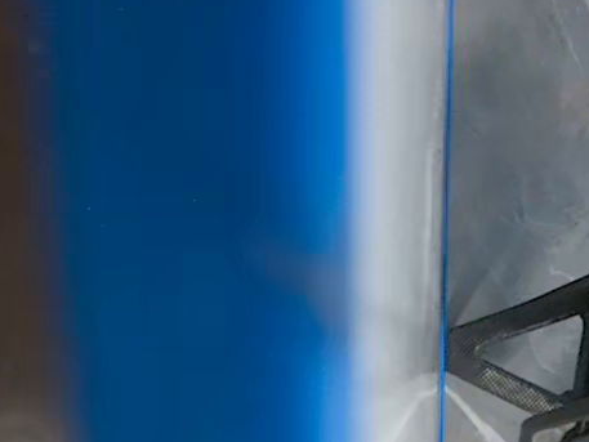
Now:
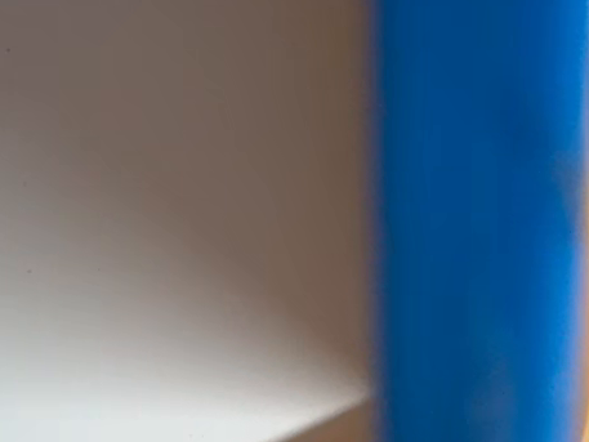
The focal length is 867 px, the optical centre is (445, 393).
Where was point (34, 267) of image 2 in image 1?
out of view
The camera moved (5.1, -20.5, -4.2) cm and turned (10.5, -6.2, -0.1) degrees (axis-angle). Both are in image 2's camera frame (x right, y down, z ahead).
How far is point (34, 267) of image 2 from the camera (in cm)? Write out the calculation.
Match in image 1: out of view, so can't triangulate
Depth ≈ 19.6 cm
